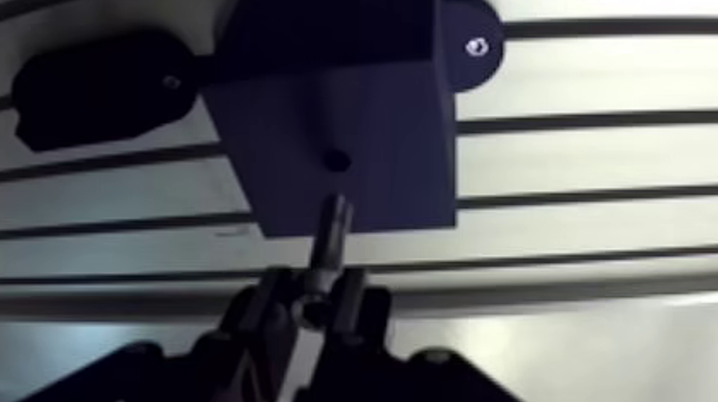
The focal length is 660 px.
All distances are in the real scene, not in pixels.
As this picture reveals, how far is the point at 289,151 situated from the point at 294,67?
0.032m

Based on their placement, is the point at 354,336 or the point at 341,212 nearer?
the point at 354,336

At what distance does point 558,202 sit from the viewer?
1.058ft

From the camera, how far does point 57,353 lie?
47.8 cm

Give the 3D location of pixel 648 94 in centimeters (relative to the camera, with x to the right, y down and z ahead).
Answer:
(12.6, -4.8, 26.5)

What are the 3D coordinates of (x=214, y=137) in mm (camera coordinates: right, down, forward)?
(-71, -31, 314)

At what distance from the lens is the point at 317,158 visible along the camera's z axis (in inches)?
8.60

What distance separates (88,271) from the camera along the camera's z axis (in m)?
0.412

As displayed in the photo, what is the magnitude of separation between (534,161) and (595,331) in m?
0.142

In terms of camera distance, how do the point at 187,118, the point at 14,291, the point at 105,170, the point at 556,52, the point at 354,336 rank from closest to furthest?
the point at 354,336 → the point at 556,52 → the point at 187,118 → the point at 105,170 → the point at 14,291

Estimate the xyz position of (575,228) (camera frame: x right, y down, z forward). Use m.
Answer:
(0.113, 0.014, 0.332)

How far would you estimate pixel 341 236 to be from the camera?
0.193 metres

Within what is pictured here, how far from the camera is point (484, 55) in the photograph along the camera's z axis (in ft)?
0.820

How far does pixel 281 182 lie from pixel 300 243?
140 millimetres

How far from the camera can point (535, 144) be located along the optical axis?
0.967ft

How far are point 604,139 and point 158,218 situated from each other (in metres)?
0.246

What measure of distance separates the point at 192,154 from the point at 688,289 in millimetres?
290

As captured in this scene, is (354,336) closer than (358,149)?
Yes

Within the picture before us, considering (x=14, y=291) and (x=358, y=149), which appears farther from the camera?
(x=14, y=291)

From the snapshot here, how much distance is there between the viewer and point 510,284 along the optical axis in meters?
0.377

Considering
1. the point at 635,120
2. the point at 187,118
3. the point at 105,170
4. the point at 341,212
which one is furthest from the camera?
the point at 105,170

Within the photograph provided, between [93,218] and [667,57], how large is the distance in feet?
1.046

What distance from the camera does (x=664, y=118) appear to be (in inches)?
10.90
